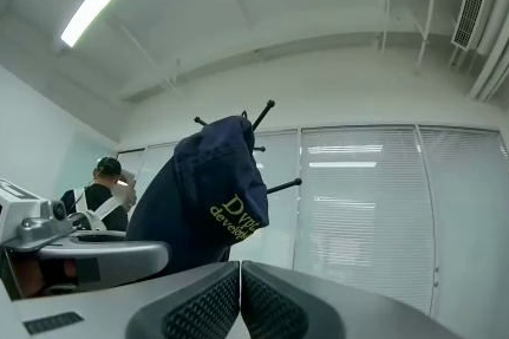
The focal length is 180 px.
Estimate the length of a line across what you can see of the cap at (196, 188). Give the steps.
True span ~ 10.0 cm
Opposite edges: (170, 158), (242, 240)
Span in the image = sqrt((242 - 170)**2 + (240 - 158)**2) = 109 px
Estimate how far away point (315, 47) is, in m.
1.758
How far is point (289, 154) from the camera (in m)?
1.592
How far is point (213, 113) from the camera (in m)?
2.056
